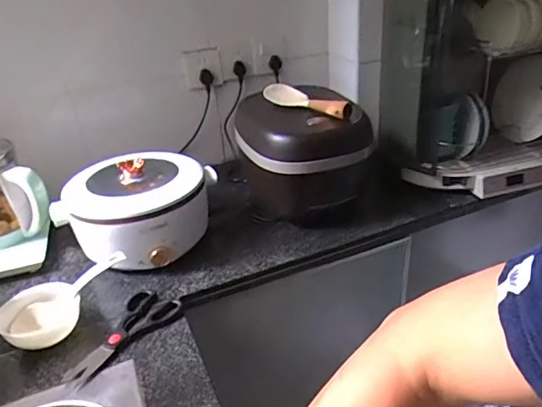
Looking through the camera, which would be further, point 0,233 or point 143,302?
point 0,233

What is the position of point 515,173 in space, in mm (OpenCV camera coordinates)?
(568, -70, 1043)

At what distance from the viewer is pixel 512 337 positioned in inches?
9.94

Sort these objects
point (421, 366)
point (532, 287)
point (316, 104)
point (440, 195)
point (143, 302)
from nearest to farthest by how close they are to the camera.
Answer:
point (532, 287) < point (421, 366) < point (143, 302) < point (316, 104) < point (440, 195)

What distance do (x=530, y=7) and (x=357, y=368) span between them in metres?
0.857

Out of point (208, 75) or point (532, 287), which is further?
point (208, 75)

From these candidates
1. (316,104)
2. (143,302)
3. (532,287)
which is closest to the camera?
(532,287)

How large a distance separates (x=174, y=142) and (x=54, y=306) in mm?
799

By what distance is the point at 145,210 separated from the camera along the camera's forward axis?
0.849 meters

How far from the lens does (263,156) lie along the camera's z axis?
3.077 ft

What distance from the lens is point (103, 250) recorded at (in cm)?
88.4

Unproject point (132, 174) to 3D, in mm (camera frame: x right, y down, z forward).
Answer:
(-268, -56, 922)

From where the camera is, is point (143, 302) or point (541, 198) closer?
point (143, 302)

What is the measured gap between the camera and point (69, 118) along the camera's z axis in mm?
1607

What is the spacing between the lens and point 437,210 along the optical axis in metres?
1.019

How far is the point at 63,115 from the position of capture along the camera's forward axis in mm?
1608

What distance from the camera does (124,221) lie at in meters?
0.850

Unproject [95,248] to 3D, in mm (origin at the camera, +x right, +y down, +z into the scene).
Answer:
(-331, 85, 902)

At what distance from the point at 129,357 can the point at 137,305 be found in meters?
0.113

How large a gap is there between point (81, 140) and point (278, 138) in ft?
3.305

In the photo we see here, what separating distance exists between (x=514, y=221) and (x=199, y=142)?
899 mm

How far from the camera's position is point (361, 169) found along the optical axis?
947mm

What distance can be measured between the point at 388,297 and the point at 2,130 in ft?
4.713
